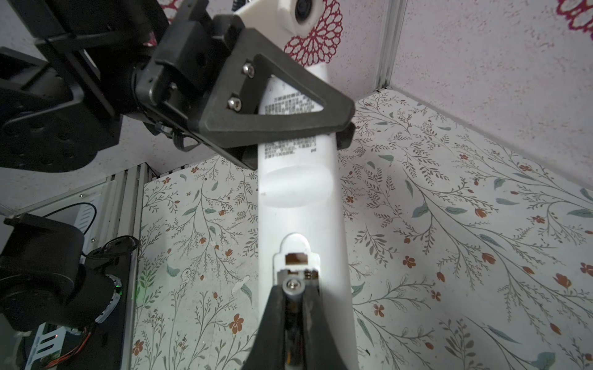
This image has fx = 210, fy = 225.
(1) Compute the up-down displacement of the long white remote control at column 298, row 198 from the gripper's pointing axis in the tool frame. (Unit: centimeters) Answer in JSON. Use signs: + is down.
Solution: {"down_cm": -2.9}
